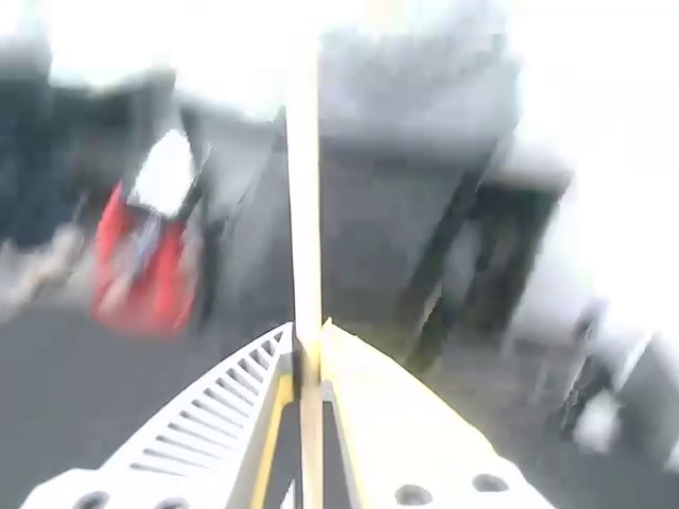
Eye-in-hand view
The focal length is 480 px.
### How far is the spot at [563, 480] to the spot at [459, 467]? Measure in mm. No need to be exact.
approx 456 mm

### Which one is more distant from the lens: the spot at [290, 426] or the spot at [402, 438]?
The spot at [290, 426] is the more distant one.

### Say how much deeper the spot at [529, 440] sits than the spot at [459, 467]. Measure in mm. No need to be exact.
It's 404 mm deeper.

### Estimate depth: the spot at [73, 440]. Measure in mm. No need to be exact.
425 mm, roughly.

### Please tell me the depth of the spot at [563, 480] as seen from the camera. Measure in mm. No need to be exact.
Estimated at 447 mm.

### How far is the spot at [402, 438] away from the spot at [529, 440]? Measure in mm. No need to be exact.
About 465 mm.

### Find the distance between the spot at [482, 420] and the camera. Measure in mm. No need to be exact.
It's roughly 496 mm from the lens.

